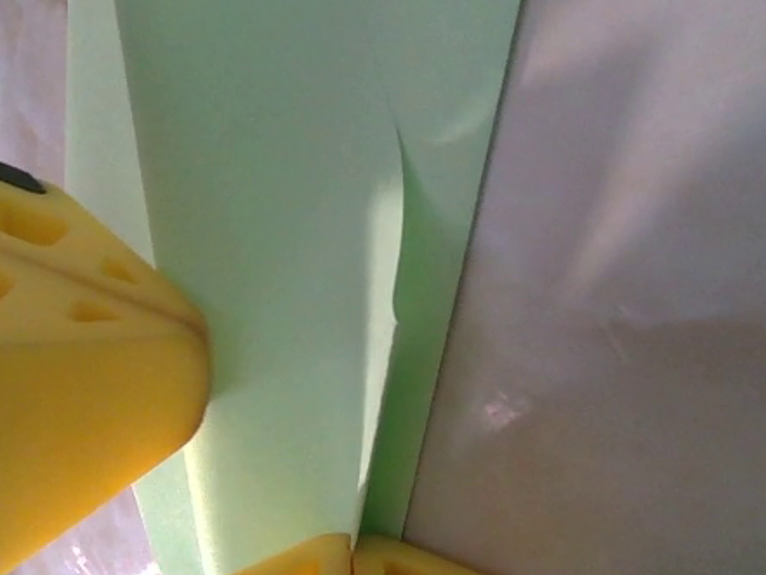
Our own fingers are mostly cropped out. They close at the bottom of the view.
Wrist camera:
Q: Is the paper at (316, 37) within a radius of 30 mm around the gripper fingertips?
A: no
